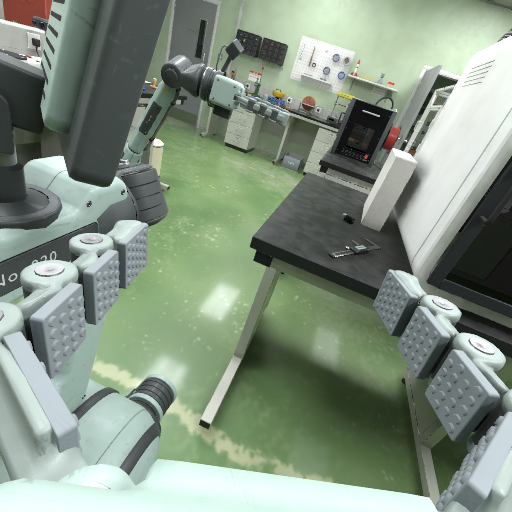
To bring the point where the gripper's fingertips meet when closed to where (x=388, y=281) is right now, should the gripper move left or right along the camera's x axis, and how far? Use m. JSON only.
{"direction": "right", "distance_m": 0.059}

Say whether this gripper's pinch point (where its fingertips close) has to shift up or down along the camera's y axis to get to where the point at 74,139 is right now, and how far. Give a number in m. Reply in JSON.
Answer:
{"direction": "up", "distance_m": 0.095}

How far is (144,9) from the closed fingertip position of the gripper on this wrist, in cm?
18.8

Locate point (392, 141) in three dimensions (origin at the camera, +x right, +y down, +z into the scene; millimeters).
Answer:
(943, -791, 2093)

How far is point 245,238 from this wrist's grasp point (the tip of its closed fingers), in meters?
2.535

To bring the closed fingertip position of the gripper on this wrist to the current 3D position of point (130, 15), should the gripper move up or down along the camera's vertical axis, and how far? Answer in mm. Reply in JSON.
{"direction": "up", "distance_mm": 160}

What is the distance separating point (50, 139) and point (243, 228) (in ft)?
5.234

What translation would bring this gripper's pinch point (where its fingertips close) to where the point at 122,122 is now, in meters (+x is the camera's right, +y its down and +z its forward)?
(-0.105, -0.105, 0.077)

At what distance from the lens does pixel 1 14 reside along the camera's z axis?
3.541 metres

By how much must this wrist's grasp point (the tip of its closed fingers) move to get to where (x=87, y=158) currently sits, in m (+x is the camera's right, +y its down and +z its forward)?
(-0.132, -0.079, 0.079)

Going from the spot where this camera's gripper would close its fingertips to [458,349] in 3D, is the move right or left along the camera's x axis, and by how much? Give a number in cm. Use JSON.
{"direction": "right", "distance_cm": 6.3}

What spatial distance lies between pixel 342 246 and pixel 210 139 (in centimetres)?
526.5

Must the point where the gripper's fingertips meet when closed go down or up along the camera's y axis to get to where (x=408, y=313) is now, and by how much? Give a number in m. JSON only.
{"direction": "down", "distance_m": 0.020}

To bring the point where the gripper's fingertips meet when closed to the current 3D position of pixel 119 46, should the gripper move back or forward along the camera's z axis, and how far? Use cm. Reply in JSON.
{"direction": "forward", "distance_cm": 5.1}

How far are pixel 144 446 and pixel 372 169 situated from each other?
6.893 ft

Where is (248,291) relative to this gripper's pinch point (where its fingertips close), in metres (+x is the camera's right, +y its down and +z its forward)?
(-0.056, 0.235, 1.897)

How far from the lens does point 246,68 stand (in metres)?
5.353

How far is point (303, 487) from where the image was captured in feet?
0.147

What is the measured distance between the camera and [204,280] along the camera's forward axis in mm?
2011

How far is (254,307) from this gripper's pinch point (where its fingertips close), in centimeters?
117.2
